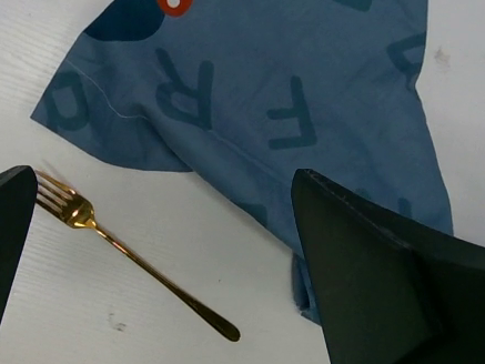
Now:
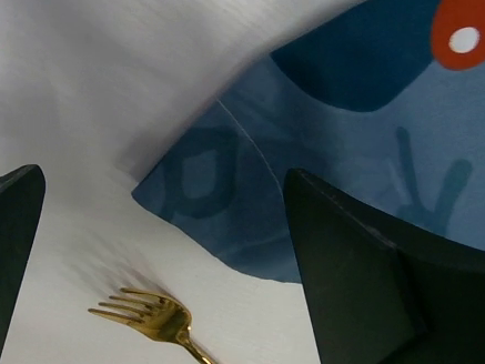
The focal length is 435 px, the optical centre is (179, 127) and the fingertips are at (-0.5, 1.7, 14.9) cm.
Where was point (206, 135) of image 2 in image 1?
[62, 78]
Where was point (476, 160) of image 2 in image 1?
[212, 59]
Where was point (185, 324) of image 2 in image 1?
[89, 211]
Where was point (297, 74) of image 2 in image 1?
[98, 35]
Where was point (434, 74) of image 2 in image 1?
[169, 20]
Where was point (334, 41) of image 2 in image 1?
[110, 16]
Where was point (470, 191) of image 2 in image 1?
[217, 77]
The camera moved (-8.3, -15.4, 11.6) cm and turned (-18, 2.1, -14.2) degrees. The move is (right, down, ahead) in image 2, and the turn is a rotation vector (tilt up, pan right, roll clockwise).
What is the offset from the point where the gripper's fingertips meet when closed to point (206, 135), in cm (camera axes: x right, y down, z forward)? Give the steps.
In image 1: (62, 78)
Lens distortion: small
Corrected for the turn = (62, 78) rotated by (18, -2.1, 14.2) degrees = (67, -105)
Shift in y = -105 − 135 = -240 px
Pixels from centre = -105 − 127 = -232 px
Depth = (focal length × move down − pixels from centre × move ahead) / shift = (435 × (-15.4) − (-232) × 11.6) / (-240) = (-6699 − (-2691.2)) / (-240) = -4007.8 / (-240) = 16.7 cm
Right of the camera = (x − centre x) × depth / focal length = (206 − 179) × 16.7 / 435 = 1.0 cm
Down from the camera = (y − centre y) × depth / focal length = (135 − 127) × 16.7 / 435 = 0.3 cm
From the fingertips = (right, down, depth) − fingertips = (1.0, 0.3, 16.7) − (-0.5, 1.7, 14.9) = (1.5, -1.4, 1.8) cm
Between the fingers? no
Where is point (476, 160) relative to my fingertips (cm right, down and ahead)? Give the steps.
In image 1: (212, 59)
Lens distortion: small
Corrected for the turn = (212, 59) rotated by (18, -2.1, 14.2) degrees = (234, -82)
Shift in x = 234 − 476 = -242 px
Pixels from centre = 234 − 179 = 55 px
Depth = (focal length × move right − pixels from centre × move ahead) / shift = (435 × (-8.3) − 55 × 11.6) / (-242) = (-3610.5 − 638) / (-242) = -4248.5 / (-242) = 17.6 cm
Right of the camera ≈ 12.2 cm
Down from the camera ≈ 1.4 cm
From the fingertips = (right, down, depth) − fingertips = (12.2, 1.4, 17.6) − (-0.5, 1.7, 14.9) = (12.7, -0.3, 2.7) cm
Between the fingers? no
